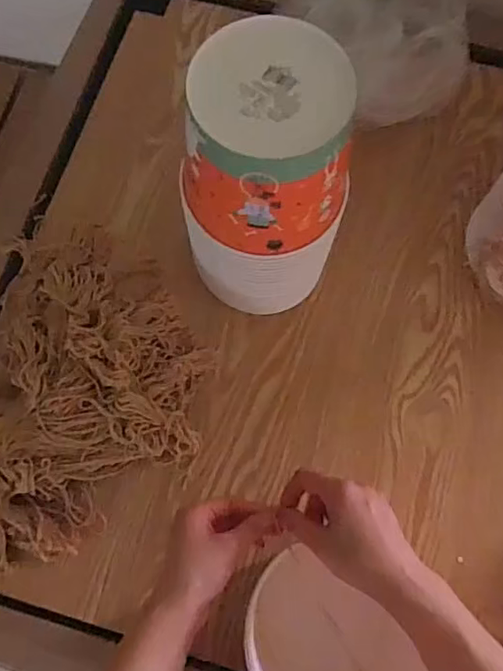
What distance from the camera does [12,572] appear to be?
1.899 ft

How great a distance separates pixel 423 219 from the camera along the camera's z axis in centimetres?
72.4

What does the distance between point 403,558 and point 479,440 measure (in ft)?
0.886

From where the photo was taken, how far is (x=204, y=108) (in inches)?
17.08

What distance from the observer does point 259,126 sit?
43.7 centimetres

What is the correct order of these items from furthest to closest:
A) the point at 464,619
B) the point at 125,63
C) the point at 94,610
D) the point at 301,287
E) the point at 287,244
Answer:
the point at 125,63 → the point at 301,287 → the point at 94,610 → the point at 287,244 → the point at 464,619

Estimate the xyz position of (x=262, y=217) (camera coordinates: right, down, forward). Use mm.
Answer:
(9, -99, 488)

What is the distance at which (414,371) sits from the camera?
0.664 metres

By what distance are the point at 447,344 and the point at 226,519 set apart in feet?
1.131

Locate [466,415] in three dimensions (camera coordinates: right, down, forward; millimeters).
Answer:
(239, 90, 654)

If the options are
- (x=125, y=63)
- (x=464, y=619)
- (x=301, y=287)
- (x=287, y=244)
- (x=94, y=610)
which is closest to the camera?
(x=464, y=619)

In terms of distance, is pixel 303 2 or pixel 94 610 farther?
pixel 303 2

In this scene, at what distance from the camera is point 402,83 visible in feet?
2.410

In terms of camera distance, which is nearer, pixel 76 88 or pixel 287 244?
pixel 287 244

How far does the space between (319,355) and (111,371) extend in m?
0.234

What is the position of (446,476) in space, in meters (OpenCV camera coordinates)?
(0.210, 0.153, 0.634)

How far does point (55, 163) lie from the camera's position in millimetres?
735

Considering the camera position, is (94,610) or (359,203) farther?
(359,203)

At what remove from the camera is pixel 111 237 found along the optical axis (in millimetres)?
702

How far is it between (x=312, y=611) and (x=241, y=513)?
0.130 m

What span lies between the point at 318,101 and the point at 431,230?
0.329 metres

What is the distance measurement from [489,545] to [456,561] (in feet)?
0.128

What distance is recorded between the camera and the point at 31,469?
1.853 ft
